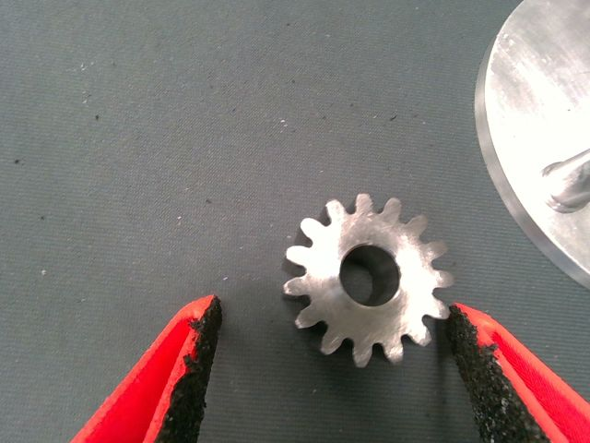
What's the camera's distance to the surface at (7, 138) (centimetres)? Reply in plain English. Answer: Looking through the camera, the surface at (7, 138) is about 11.2cm away.
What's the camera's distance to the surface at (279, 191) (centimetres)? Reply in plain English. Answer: Looking through the camera, the surface at (279, 191) is about 11.4cm away.
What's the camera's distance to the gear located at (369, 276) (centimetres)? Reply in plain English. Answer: Looking through the camera, the gear located at (369, 276) is about 10.8cm away.
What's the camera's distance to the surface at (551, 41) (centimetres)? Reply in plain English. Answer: Looking through the camera, the surface at (551, 41) is about 13.1cm away.
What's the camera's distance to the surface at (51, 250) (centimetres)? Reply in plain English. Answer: Looking through the camera, the surface at (51, 250) is about 10.5cm away.
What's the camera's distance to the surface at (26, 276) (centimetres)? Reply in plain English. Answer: Looking through the camera, the surface at (26, 276) is about 10.2cm away.
